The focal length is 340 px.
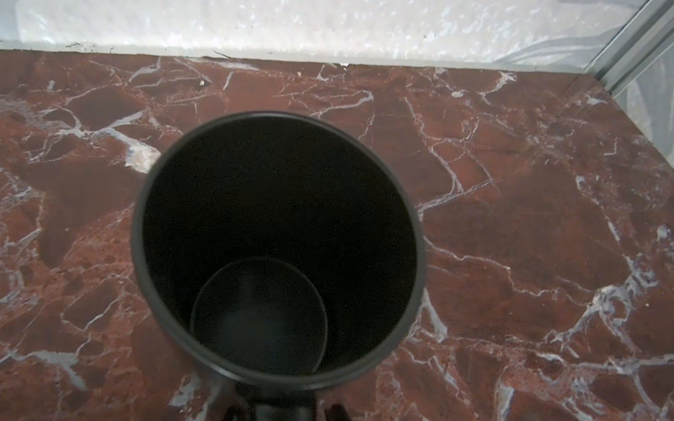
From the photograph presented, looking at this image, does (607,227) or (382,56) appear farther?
(382,56)

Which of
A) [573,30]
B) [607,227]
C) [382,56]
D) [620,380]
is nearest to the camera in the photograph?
[620,380]

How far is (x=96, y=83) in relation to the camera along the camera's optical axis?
226 millimetres

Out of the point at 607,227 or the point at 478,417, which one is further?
the point at 607,227

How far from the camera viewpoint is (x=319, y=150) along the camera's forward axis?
119mm

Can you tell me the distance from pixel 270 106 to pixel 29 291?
7.37 inches

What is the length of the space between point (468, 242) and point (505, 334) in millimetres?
57

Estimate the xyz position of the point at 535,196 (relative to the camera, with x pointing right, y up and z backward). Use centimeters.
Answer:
(14.3, 0.9, -27.9)

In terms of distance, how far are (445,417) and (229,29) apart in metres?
0.316

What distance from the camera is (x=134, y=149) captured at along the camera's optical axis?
0.672ft

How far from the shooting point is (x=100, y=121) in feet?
0.687

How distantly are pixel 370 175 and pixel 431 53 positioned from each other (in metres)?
0.316

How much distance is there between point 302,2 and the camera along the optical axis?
0.305 m

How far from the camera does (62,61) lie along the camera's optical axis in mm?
229

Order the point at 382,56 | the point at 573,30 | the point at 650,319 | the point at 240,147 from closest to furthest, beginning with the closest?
the point at 240,147, the point at 650,319, the point at 382,56, the point at 573,30

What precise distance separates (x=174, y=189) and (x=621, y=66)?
0.507m

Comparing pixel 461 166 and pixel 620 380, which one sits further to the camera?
pixel 461 166

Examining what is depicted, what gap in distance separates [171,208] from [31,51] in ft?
0.794

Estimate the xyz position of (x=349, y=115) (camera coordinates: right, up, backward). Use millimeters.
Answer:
(7, 69, -276)

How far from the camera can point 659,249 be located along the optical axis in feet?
0.923

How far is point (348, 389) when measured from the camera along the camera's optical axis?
0.164 metres

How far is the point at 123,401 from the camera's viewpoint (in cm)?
13.3

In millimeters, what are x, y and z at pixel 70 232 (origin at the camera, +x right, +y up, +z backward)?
(-146, -11, -165)
